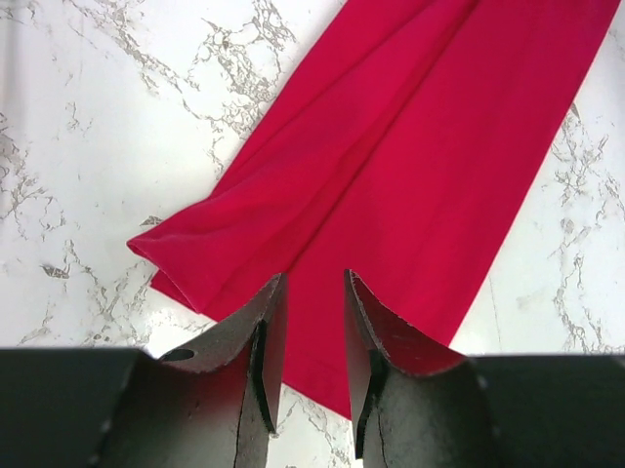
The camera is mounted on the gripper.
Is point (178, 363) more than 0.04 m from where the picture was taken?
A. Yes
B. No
A
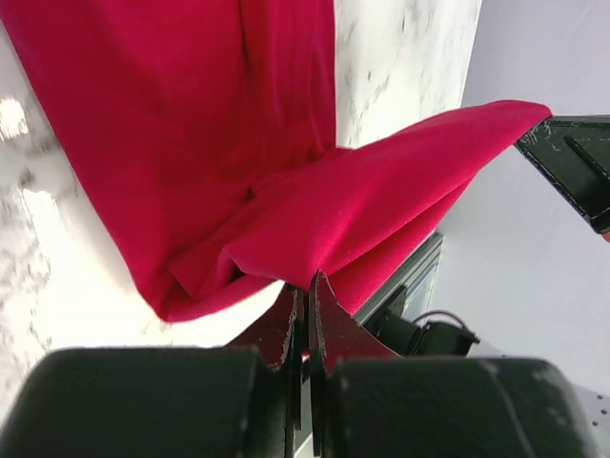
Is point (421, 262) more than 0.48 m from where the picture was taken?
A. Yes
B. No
A
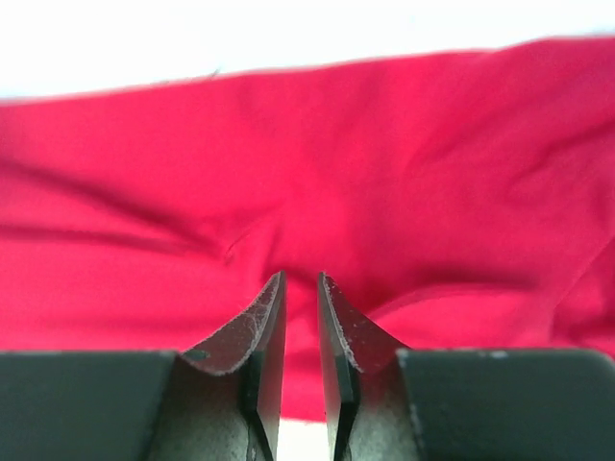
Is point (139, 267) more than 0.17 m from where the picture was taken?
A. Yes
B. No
A
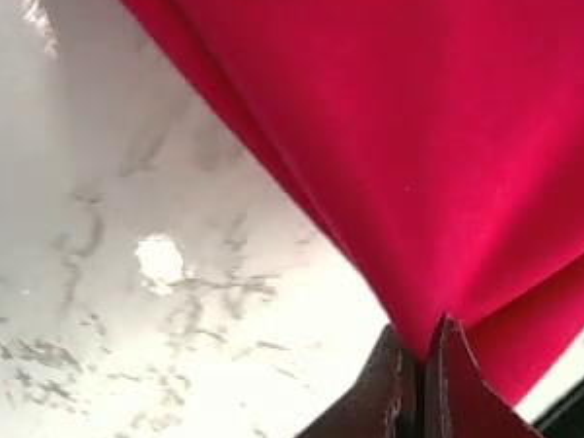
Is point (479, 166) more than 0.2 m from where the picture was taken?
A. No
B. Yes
A
